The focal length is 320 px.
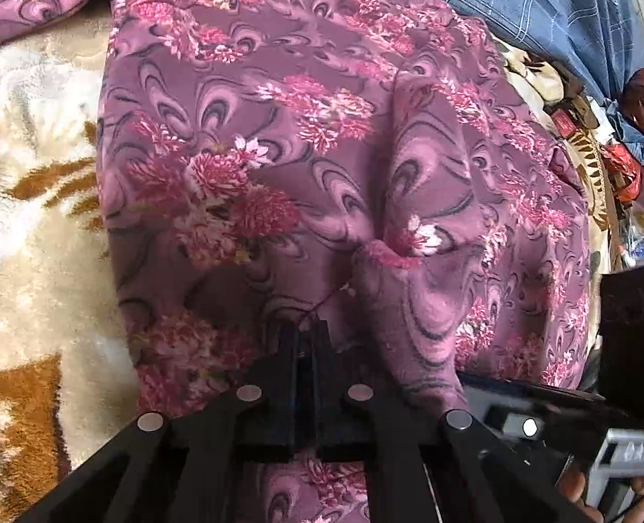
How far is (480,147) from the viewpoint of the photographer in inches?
7.45

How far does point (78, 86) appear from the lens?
9.8 cm

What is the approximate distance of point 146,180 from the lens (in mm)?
91

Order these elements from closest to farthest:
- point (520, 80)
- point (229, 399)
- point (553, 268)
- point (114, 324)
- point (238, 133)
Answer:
point (229, 399) → point (114, 324) → point (238, 133) → point (553, 268) → point (520, 80)

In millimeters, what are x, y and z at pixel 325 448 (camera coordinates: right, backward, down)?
(2, -65, 44)

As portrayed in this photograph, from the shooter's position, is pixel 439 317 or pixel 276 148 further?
pixel 276 148

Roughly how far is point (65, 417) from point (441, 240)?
6.21 inches

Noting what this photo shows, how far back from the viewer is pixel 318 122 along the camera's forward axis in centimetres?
14.1

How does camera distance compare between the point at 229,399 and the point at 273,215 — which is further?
the point at 273,215

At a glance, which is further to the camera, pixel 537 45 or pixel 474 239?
pixel 537 45

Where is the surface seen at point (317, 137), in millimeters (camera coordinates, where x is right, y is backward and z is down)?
(-2, -138, -57)

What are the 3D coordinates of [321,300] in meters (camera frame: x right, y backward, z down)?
(0.000, -0.122, 0.015)

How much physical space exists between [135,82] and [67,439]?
5.58 inches

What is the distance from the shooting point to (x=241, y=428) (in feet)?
0.220

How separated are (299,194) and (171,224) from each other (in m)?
0.053

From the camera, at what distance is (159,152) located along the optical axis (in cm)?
9.8

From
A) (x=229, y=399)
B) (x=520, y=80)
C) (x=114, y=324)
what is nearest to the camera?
(x=229, y=399)

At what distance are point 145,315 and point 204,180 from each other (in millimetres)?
55

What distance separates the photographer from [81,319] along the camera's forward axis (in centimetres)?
9.0

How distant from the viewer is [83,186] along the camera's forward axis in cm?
9.8

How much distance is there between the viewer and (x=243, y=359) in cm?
10.4

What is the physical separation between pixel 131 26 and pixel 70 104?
4.6 centimetres

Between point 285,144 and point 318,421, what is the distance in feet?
0.355
